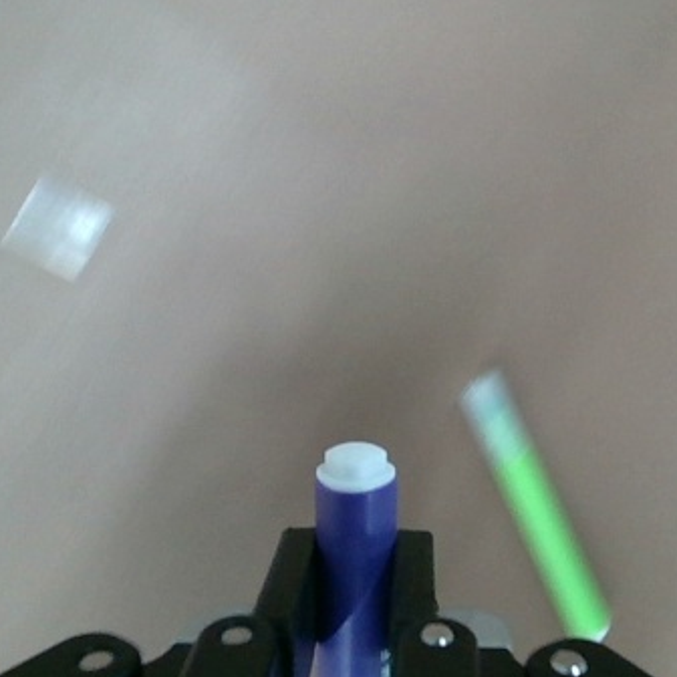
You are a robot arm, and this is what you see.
For the small pale scrap @ 59,224 to get to the green pen @ 488,405, it must be dragged across the image to the right.
For the purple pen @ 353,476 to get to the green pen @ 488,405, it must be dragged across the image to the right.
the small pale scrap @ 59,224 is the destination; in depth from the camera, the purple pen @ 353,476 goes farther
Toward the small pale scrap @ 59,224, the green pen @ 488,405 must move in the image in this vertical direction: up.
The purple pen @ 353,476 is the target; the vertical direction the small pale scrap @ 59,224 needs to travel in the image is down.
the depth move for the purple pen @ 353,476 to reach the green pen @ 488,405, relative to the camera, is farther
